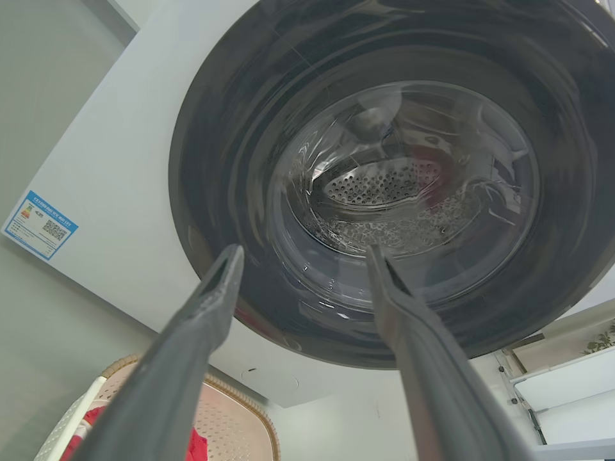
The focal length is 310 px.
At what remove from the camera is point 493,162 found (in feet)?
1.092

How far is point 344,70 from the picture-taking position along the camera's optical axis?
0.914 feet

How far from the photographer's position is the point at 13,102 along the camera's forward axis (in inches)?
21.99

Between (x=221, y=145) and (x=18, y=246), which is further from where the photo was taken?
(x=18, y=246)

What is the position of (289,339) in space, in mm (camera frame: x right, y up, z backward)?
(-26, -161, -456)

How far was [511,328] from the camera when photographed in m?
0.410

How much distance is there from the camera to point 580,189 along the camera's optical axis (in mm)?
301

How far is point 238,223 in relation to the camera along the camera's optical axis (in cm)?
37.4

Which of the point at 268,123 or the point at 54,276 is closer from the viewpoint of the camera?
the point at 268,123

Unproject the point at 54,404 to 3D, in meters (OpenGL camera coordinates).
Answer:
(-0.342, -0.236, -0.395)

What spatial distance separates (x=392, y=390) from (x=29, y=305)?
123.4 centimetres

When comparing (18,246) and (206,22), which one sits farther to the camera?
(18,246)

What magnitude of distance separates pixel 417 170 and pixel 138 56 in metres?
0.317

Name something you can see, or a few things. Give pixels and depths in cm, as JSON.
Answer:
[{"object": "basket", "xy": [230, 416], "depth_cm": 47.4}]

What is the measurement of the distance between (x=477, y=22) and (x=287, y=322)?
38.6cm

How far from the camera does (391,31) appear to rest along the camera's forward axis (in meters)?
0.252

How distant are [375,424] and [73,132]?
1.137 meters

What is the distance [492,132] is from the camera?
1.010ft
